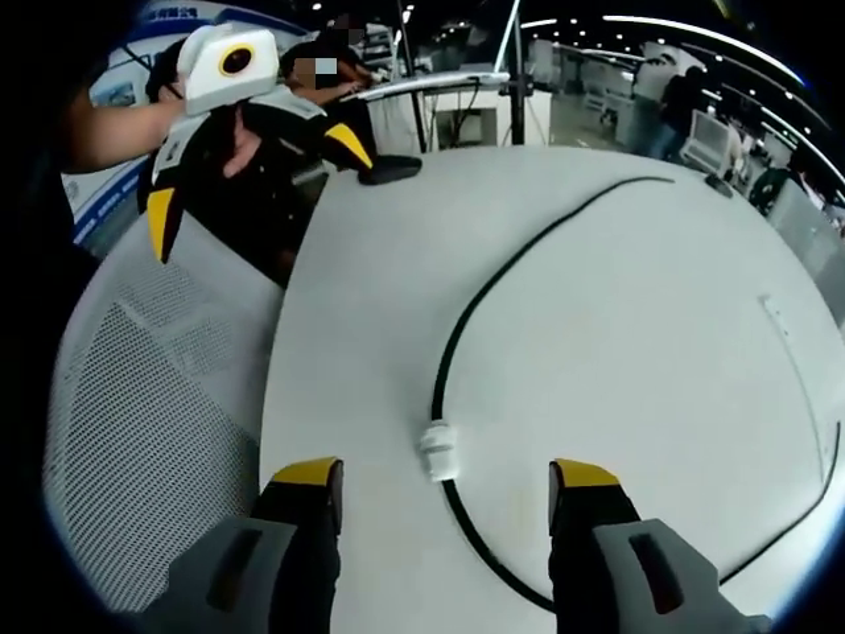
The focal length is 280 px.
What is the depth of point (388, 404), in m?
0.170
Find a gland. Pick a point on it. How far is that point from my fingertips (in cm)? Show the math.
Where the fingertips would meet: at (443, 455), depth ~ 12.5 cm
Gland: at (436, 451), depth ~ 13.7 cm
Ahead = object depth - fingertip depth = 13.7 - 12.5 = 1.2 cm
Right of the fingertips ~ -0.3 cm
Down from the fingertips ~ 0.3 cm
Total distance = sqrt(ahead**2 + right**2 + down**2) = sqrt(1.2**2 + (-0.3)**2 + 0.3**2) = 1.3 cm
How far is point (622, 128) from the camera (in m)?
2.262
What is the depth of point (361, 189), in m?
0.371
